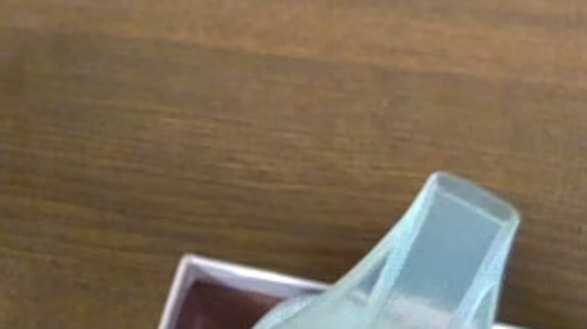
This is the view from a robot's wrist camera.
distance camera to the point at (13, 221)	26.0cm
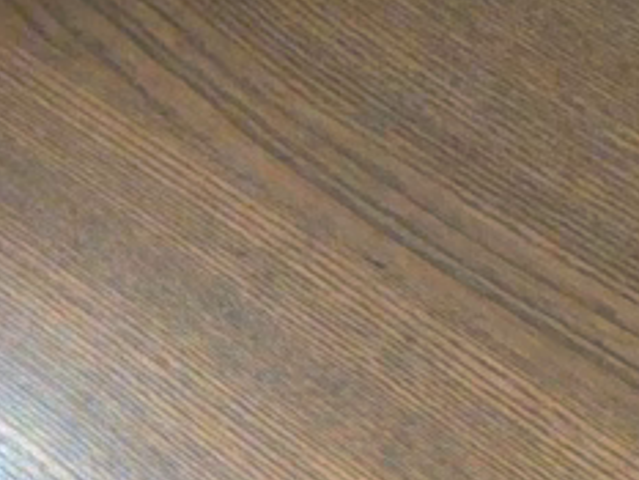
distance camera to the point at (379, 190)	25.3cm
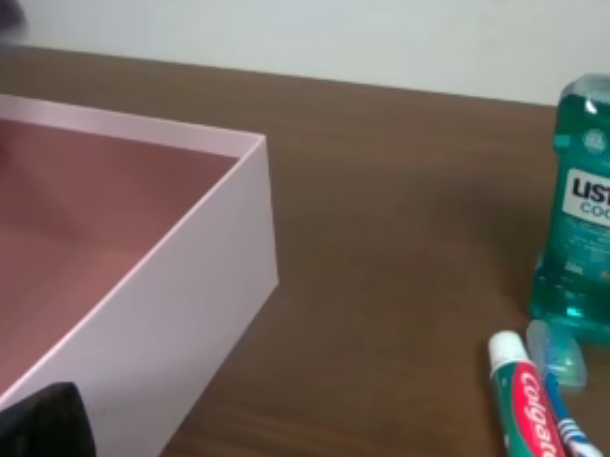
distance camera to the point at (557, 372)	31.1cm
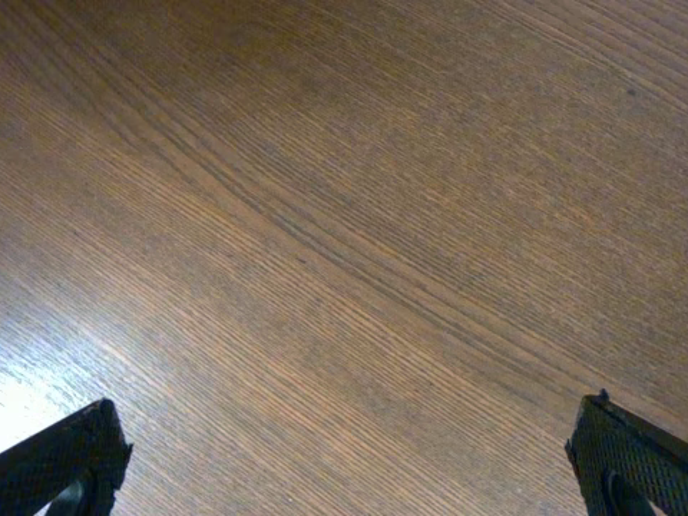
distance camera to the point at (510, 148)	24.5cm
